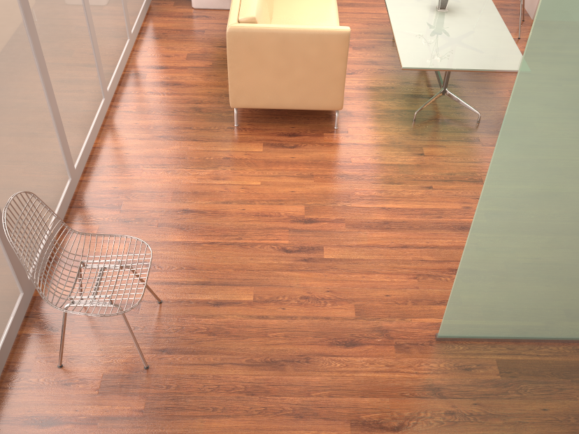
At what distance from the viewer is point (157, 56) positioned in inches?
225

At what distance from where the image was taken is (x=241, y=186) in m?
4.32

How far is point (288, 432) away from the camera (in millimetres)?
2898

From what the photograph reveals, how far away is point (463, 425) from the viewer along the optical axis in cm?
294

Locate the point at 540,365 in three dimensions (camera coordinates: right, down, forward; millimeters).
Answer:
(1341, 790, 3222)

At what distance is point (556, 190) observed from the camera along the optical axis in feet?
8.70

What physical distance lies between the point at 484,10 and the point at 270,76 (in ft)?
6.60

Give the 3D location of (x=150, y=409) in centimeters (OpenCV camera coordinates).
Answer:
(-68, 94, 298)

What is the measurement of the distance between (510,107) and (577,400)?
5.34 ft

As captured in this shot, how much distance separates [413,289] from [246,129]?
1.97 metres

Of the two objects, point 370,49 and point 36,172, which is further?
point 370,49

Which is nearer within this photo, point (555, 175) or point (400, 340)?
point (555, 175)

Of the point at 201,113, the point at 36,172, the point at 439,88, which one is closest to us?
the point at 36,172

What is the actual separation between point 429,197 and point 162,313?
78.5 inches

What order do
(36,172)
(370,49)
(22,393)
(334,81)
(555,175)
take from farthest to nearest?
(370,49) → (334,81) → (36,172) → (22,393) → (555,175)

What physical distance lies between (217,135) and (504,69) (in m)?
2.16

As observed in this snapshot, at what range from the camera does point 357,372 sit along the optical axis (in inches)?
125

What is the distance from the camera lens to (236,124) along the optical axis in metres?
4.88

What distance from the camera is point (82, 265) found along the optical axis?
124 inches

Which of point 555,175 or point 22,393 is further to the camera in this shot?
point 22,393

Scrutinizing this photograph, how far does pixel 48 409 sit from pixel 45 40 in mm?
2126

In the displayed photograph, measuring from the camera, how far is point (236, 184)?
4.33 m

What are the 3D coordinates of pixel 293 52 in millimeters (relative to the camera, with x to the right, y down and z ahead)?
(29, -1162, 4477)
